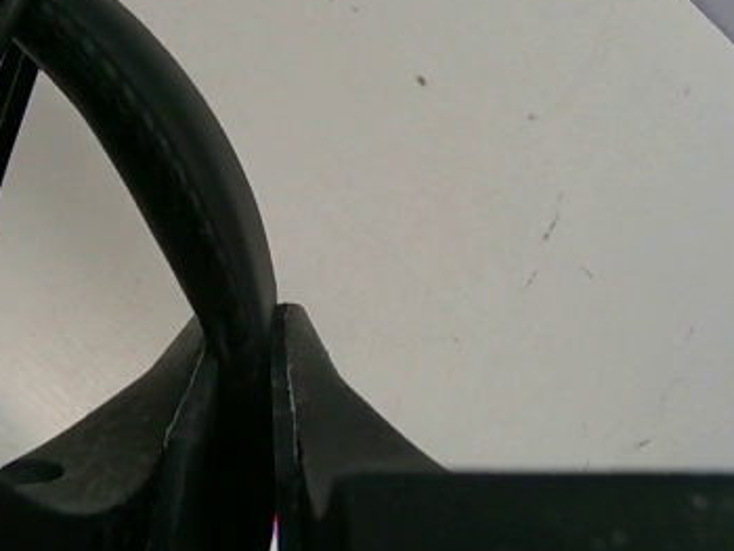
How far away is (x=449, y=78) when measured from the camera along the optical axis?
480mm

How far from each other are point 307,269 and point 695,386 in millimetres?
242

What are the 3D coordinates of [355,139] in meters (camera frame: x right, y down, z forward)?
(-0.007, -0.074, 0.443)

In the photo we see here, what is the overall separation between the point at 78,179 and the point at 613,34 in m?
0.36

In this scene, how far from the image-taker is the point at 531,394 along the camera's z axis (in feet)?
1.46

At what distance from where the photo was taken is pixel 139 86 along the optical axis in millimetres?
103

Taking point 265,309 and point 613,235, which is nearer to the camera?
point 265,309

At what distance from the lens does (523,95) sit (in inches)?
19.65

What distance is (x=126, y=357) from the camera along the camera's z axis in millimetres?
364

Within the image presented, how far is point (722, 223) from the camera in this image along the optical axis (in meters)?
0.54

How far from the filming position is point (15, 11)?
0.10m

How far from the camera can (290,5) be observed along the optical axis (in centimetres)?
44.8

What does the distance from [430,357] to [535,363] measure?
0.207ft

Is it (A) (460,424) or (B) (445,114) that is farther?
(B) (445,114)

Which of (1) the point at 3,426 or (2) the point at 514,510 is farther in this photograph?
(1) the point at 3,426

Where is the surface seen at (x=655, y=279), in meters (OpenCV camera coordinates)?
(0.169, 0.002, 0.503)

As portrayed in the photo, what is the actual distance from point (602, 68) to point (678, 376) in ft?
0.64

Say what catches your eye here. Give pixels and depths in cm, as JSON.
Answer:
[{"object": "headband", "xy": [152, 137], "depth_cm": 10.4}]
